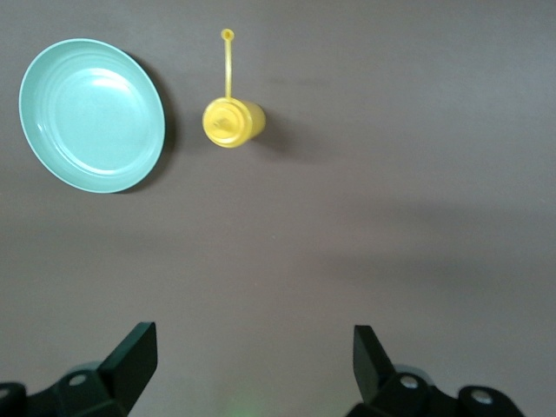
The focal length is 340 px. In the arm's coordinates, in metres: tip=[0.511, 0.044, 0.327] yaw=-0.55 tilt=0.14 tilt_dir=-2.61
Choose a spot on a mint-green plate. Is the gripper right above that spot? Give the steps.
Mint-green plate: pixel (91, 113)
Going straight down, the gripper lands at: (285, 197)
Error right in the image ≈ -0.268 m
Error up in the image ≈ 0.120 m
Image right, in the arm's axes = (cos(yaw), sin(yaw)) = (cos(-0.55), sin(-0.55)) = (0.853, -0.523)
Image up, in the arm's axes = (-sin(yaw), cos(yaw)) = (0.523, 0.853)
Move = error right * image right + error up * image up = -0.268 * (0.853, -0.523) + 0.120 * (0.523, 0.853) = (-0.166, 0.243) m
Goal = tip + move = (0.511, 0.044) + (-0.166, 0.243) = (0.345, 0.287) m
Length of the move = sqrt((-0.166)^2 + 0.243^2) = 0.294 m
Lined up (within 0.02 m)? 0.294 >= 0.02, so no
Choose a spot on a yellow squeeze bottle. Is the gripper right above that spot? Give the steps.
Yellow squeeze bottle: pixel (232, 121)
Going straight down, the gripper lands at: (285, 197)
Error right in the image ≈ -0.043 m
Error up in the image ≈ 0.103 m
Image right, in the arm's axes = (cos(yaw), sin(yaw)) = (cos(-0.55), sin(-0.55)) = (0.853, -0.523)
Image up, in the arm's axes = (-sin(yaw), cos(yaw)) = (0.523, 0.853)
Move = error right * image right + error up * image up = -0.043 * (0.853, -0.523) + 0.103 * (0.523, 0.853) = (0.017, 0.110) m
Goal = tip + move = (0.511, 0.044) + (0.017, 0.110) = (0.528, 0.154) m
Length of the move = sqrt(0.017^2 + 0.110^2) = 0.111 m
Lined up (within 0.02 m)? 0.111 >= 0.02, so no
